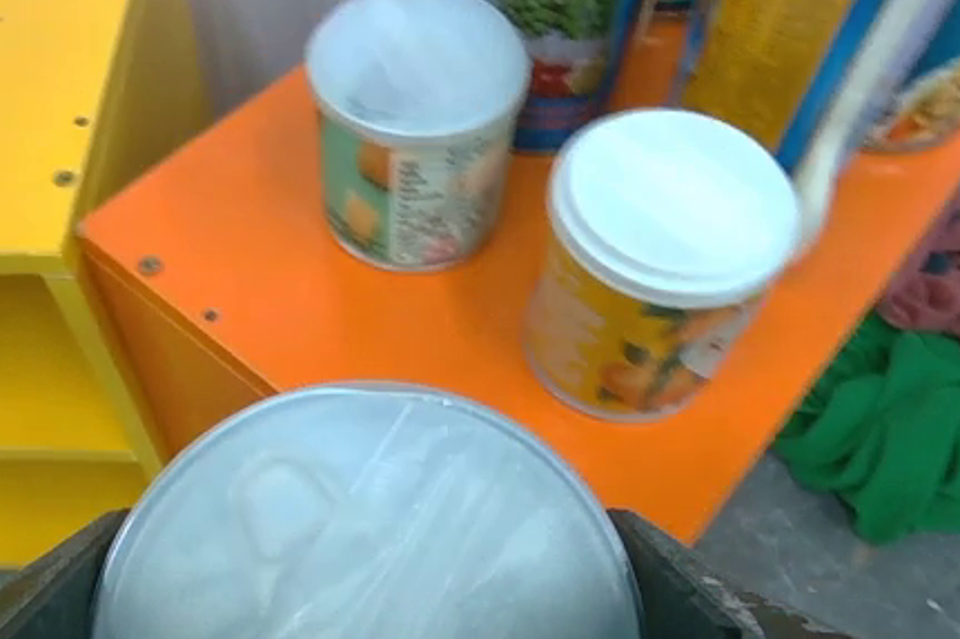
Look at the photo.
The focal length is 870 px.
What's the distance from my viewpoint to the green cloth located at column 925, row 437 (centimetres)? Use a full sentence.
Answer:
The distance from the camera to the green cloth located at column 925, row 437 is 58.0 centimetres.
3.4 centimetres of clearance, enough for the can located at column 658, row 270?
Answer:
Nope
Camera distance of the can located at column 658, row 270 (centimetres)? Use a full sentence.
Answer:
The range from the camera to the can located at column 658, row 270 is 22.2 centimetres.
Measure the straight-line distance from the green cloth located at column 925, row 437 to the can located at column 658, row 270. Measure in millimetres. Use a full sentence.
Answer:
The segment joining the green cloth located at column 925, row 437 and the can located at column 658, row 270 has a length of 466 millimetres.
